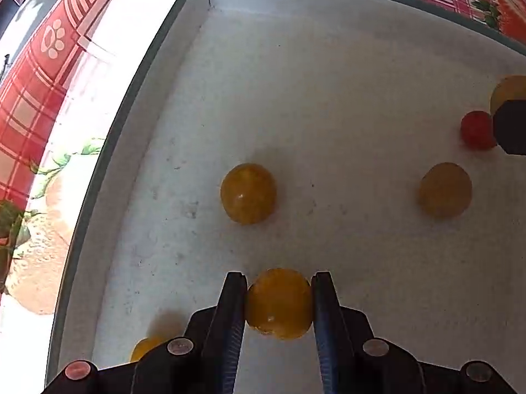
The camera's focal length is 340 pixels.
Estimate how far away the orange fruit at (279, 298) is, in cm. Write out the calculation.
True span ≈ 2.4 cm
Opposite edges: (279, 268), (279, 338)
Span in the image = 338 − 268 = 70 px
Depth = focal length × true span ÷ span in the image = 340 × 2.4 ÷ 70 = 11.7 cm
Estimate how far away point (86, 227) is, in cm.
11.1
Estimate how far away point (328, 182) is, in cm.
15.1
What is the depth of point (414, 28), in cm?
16.9
